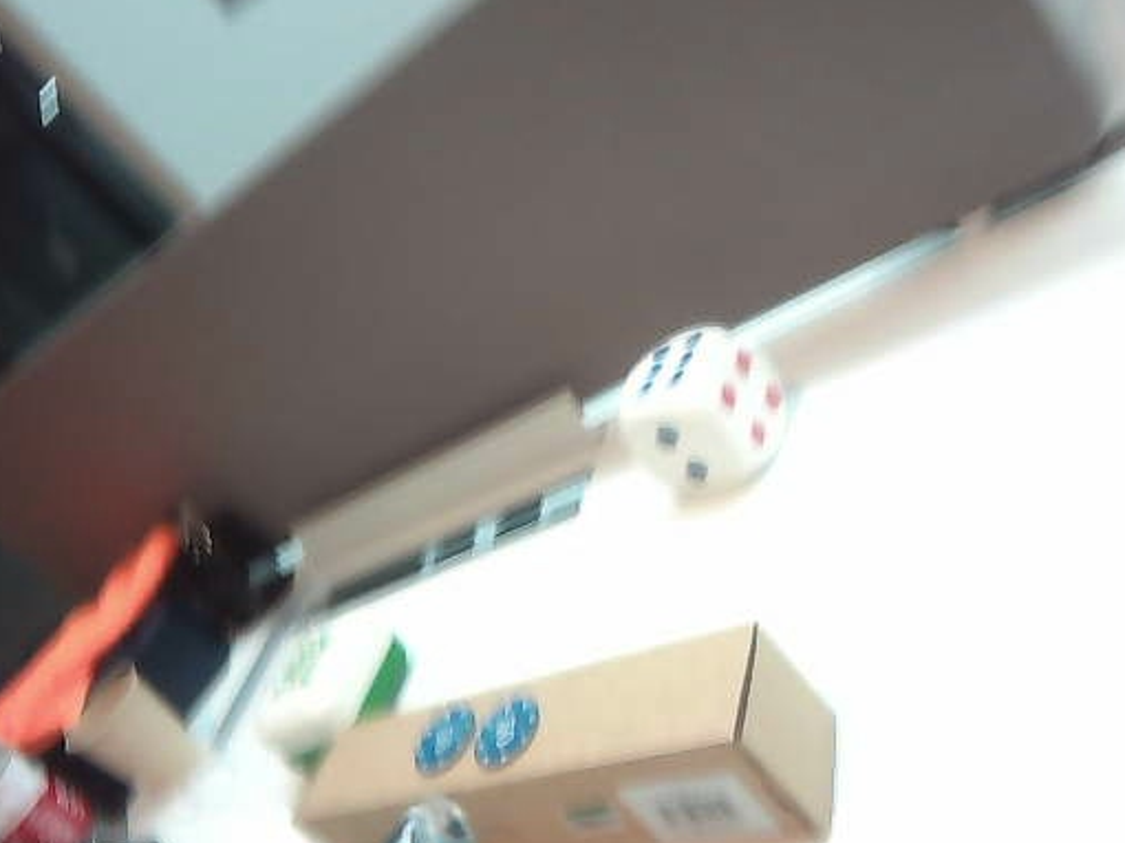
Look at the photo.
(1) Would you mind estimating how wide the die near (702, 415) is? Say it as you would aloud.
Solution: four inches
(2) depth from camera for the die near (702, 415)
Say it as you would aloud.
Solution: twenty-four inches
(3) The die near (702, 415) from the rectangular box near (687, 747), distance? Say it as you would aloud.
Solution: ten inches
